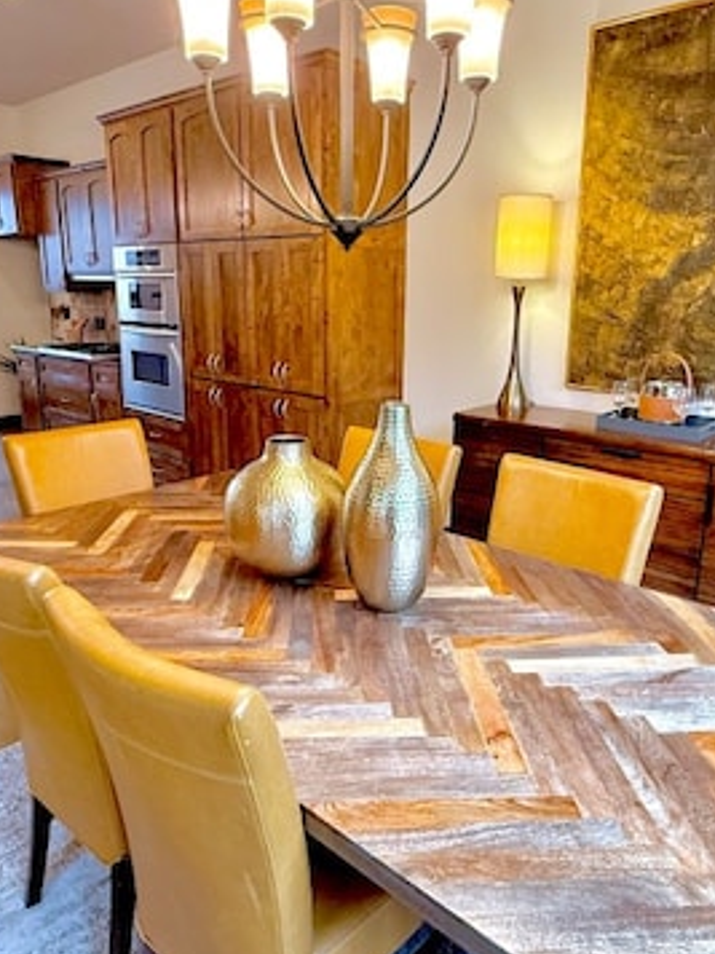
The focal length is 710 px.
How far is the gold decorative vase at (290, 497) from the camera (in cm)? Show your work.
Edges: (283, 433), (283, 579)
True size ≈ 30.9 cm
Apparent size = 579 − 433 = 146 px
Distance from the camera = focal length × true size ÷ apparent size = 710 × 30.9 ÷ 146 = 150.3 cm
